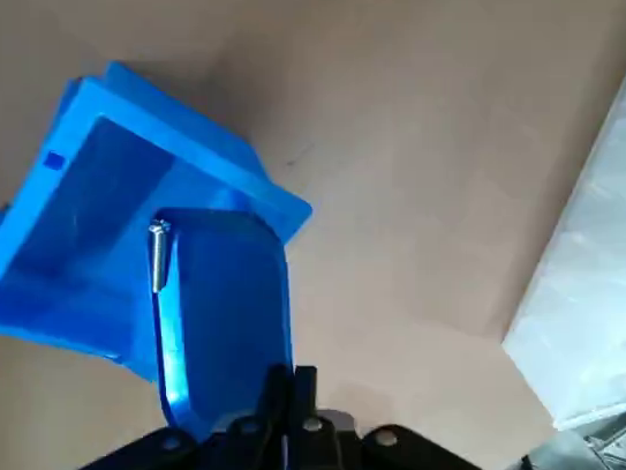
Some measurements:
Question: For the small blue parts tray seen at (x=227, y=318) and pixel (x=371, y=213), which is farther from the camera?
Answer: pixel (x=371, y=213)

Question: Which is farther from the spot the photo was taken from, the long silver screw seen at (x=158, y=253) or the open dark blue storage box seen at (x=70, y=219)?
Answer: open dark blue storage box

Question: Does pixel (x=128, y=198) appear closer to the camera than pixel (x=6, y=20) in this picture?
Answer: No

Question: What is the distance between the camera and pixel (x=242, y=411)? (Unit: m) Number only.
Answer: 0.160

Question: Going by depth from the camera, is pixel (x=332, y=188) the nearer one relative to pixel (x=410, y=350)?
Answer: Yes

